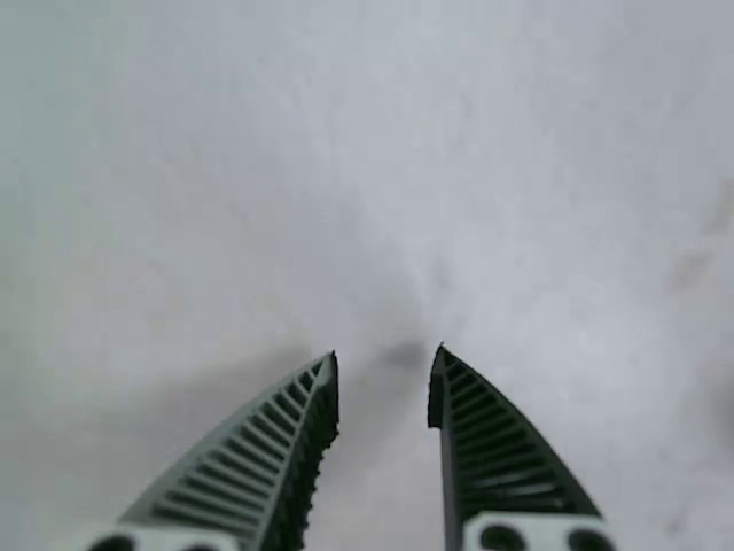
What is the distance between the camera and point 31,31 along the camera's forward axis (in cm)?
11.4

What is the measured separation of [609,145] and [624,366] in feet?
0.182

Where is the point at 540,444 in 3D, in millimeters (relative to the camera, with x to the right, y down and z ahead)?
(30, 29, 90)

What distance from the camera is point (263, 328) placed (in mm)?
128

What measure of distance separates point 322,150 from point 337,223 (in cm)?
1.7

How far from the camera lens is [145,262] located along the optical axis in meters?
0.124

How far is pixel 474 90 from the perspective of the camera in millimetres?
119

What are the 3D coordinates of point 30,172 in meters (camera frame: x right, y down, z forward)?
(-0.078, -0.024, 0.120)

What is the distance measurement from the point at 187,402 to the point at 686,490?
0.134 metres

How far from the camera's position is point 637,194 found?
0.125m

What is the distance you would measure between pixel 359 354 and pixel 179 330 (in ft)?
0.147

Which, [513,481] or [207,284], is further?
[207,284]

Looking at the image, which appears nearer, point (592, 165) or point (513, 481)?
point (513, 481)

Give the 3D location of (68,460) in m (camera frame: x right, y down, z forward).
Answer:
(-0.077, 0.047, 0.133)

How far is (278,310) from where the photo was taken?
12.8 cm

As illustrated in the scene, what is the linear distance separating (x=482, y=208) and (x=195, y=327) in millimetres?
76

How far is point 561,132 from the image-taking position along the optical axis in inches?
4.78

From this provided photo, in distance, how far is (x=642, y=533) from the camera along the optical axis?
142mm

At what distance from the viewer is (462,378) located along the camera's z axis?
0.109 metres

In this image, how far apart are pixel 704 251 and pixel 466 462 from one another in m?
0.085

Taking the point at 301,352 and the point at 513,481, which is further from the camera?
the point at 301,352
